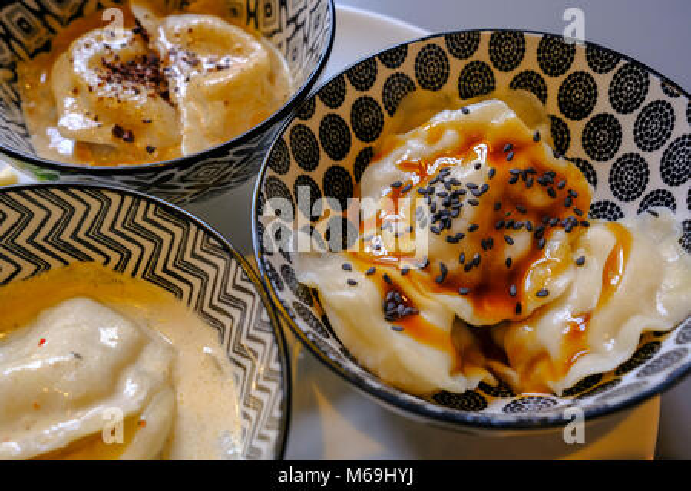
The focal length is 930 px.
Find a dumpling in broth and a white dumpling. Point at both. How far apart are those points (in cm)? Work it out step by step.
Dumpling in broth: pixel (112, 95), depth ≈ 30.1 cm
White dumpling: pixel (478, 210), depth ≈ 26.2 cm
Gap in the image plane ≈ 12.0 cm
Depth gap = 30.1 − 26.2 = 3.9 cm
Straight-line distance = √(gap in the image plane² + depth gap²) = √(12.0² + 3.9²) = 12.6 cm
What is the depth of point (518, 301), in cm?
25.8
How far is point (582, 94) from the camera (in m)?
0.29
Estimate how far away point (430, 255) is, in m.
0.26
